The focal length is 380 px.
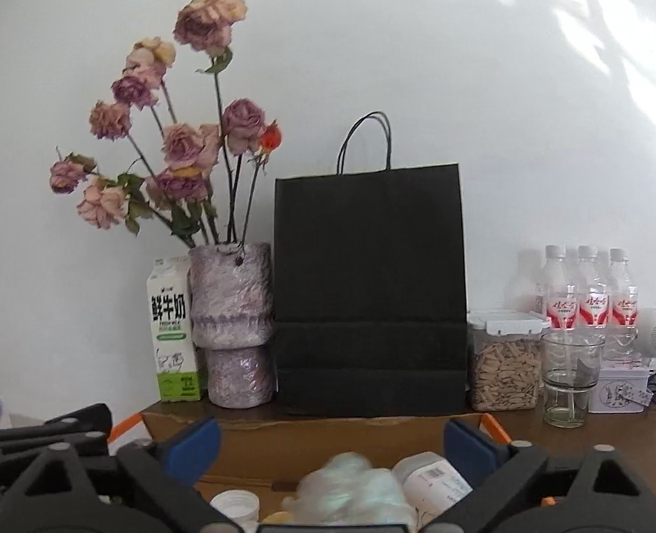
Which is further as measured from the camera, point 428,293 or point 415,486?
point 428,293

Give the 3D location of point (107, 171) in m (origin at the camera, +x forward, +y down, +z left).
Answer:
(0.710, -0.222, 0.468)

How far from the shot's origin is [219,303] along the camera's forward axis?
0.517 meters

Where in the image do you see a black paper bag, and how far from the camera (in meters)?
(369, 294), 0.492 meters

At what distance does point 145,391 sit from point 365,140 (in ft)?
2.097

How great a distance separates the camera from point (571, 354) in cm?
41.2

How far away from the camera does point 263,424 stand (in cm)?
31.2

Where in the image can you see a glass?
(569,379)

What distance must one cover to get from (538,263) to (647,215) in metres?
0.252

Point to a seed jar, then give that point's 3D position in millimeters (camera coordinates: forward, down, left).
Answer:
[505, 368], at (450, 127, -234)

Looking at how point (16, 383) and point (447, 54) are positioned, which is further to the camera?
point (16, 383)

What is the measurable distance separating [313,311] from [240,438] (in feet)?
0.731

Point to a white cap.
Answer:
[235,504]

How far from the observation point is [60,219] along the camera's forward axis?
749 millimetres

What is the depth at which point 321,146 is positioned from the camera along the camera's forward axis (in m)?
0.612

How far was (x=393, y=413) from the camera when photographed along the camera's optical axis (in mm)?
478

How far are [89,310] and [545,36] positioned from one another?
1.078m

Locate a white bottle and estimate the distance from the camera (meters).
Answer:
(431, 476), 0.208 meters

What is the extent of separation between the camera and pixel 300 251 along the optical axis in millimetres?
515

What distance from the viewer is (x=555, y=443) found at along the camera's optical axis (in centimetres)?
34.3

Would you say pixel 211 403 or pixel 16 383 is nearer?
pixel 211 403

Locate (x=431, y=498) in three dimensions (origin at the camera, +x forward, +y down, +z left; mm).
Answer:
(190, 136, -62)

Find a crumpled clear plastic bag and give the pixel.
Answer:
(351,492)
